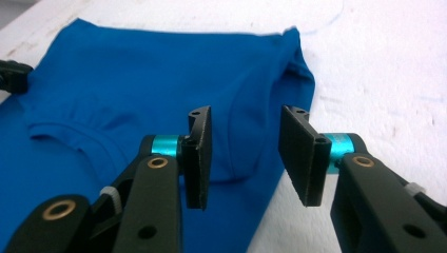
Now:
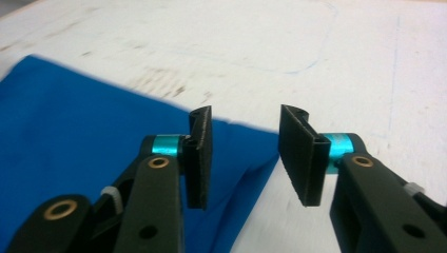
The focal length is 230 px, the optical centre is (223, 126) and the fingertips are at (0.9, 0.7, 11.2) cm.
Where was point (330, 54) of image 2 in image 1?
[357, 3]
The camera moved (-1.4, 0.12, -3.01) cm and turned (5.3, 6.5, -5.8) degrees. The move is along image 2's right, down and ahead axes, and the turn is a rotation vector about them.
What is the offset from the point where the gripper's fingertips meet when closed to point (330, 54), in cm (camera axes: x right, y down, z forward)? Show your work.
Match in image 1: (357, 3)
Lens distortion: small
With the camera's turn undone = (357, 3) rotated by (-5.3, -6.5, 5.8) degrees = (329, 47)
Disparity in y = 47 - 54 = -7 px, too small to triangulate
Depth ≈ 24.7 cm
Right of the camera = (x - centre x) · depth / focal length = (330 - 223) · 24.7 / 230 = 11.5 cm
Down from the camera = (y - centre y) · depth / focal length = (54 - 126) · 24.7 / 230 = -7.7 cm
From the fingertips = (right, down, depth) - fingertips = (11.5, -7.7, 24.7) - (0.9, 0.7, 11.2) = (10.6, -8.4, 13.5) cm
If I closed now, would that point be between the fingertips? no
